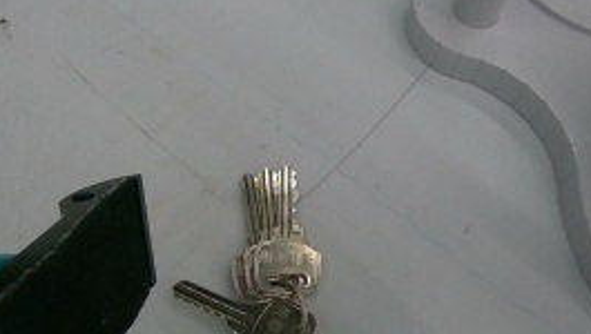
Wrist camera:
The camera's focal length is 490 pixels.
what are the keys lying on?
a scuffed white surface

Can you tell how far the keys located at (273, 290) is from the camera (inches)?
6.7 in

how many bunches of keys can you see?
there's one bunch of keys.

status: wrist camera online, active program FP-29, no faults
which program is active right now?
FP-29

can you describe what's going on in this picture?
a bunch of metal keys is lying on a white surface with some thin lines and scuffs on it. a black gripper part pokes in from the lower left. at the upper right there's a pale thing with a wavy edge and a short cylinder standing on it.

